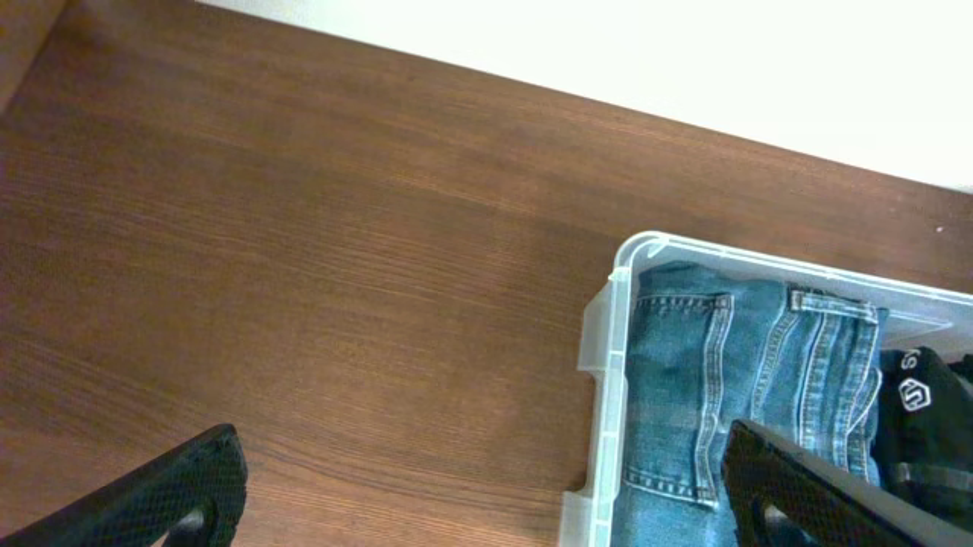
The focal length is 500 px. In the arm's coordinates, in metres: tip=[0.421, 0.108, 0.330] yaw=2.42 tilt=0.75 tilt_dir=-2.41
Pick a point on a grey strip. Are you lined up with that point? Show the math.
Grey strip: pixel (917, 473)
Where the gripper would land if lowered vertically: (442, 428)
Error right in the picture ~ 0.337 m
Error up in the picture ~ -0.029 m
Picture right, in the arm's axes = (cos(yaw), sin(yaw)) = (cos(2.42), sin(2.42)) = (-0.751, 0.661)
Picture up, in the arm's axes = (-sin(yaw), cos(yaw)) = (-0.661, -0.751)
Move = error right * picture right + error up * picture up = 0.337 * (-0.751, 0.661) + (-0.029) * (-0.661, -0.751) = (-0.234, 0.245) m
Target = tip + move = (0.421, 0.108) + (-0.234, 0.245) = (0.187, 0.353) m
Distance to move = sqrt((-0.234)**2 + 0.245**2) = 0.339 m
Lined up (within 0.02 m)? 0.339 >= 0.02, so no
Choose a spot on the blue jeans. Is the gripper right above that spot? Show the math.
Blue jeans: pixel (754, 350)
Where the gripper would land if lowered vertically: (442, 428)
Error right in the picture ~ 0.214 m
Error up in the picture ~ 0.054 m
Picture right, in the arm's axes = (cos(yaw), sin(yaw)) = (cos(2.42), sin(2.42)) = (-0.751, 0.661)
Picture up, in the arm's axes = (-sin(yaw), cos(yaw)) = (-0.661, -0.751)
Move = error right * picture right + error up * picture up = 0.214 * (-0.751, 0.661) + 0.054 * (-0.661, -0.751) = (-0.196, 0.101) m
Target = tip + move = (0.421, 0.108) + (-0.196, 0.101) = (0.225, 0.209) m
Distance to move = sqrt((-0.196)**2 + 0.101**2) = 0.220 m
Lined up (within 0.02 m)? 0.220 >= 0.02, so no
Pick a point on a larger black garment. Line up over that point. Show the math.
Larger black garment: pixel (923, 441)
Where the gripper would land if lowered vertically: (442, 428)
Error right in the picture ~ 0.342 m
Error up in the picture ~ -0.007 m
Picture right, in the arm's axes = (cos(yaw), sin(yaw)) = (cos(2.42), sin(2.42)) = (-0.751, 0.661)
Picture up, in the arm's axes = (-sin(yaw), cos(yaw)) = (-0.661, -0.751)
Move = error right * picture right + error up * picture up = 0.342 * (-0.751, 0.661) + (-0.007) * (-0.661, -0.751) = (-0.252, 0.231) m
Target = tip + move = (0.421, 0.108) + (-0.252, 0.231) = (0.169, 0.339) m
Distance to move = sqrt((-0.252)**2 + 0.231**2) = 0.342 m
Lined up already (within 0.02 m)? 0.342 >= 0.02, so no
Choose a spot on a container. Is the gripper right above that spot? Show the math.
Container: pixel (931, 318)
Where the gripper would land if lowered vertically: (442, 428)
Error right in the picture ~ 0.370 m
Error up in the picture ~ 0.083 m
Picture right, in the arm's axes = (cos(yaw), sin(yaw)) = (cos(2.42), sin(2.42)) = (-0.751, 0.661)
Picture up, in the arm's axes = (-sin(yaw), cos(yaw)) = (-0.661, -0.751)
Move = error right * picture right + error up * picture up = 0.370 * (-0.751, 0.661) + 0.083 * (-0.661, -0.751) = (-0.333, 0.182) m
Target = tip + move = (0.421, 0.108) + (-0.333, 0.182) = (0.088, 0.290) m
Distance to move = sqrt((-0.333)**2 + 0.182**2) = 0.379 m
Lined up (within 0.02 m)? 0.379 >= 0.02, so no
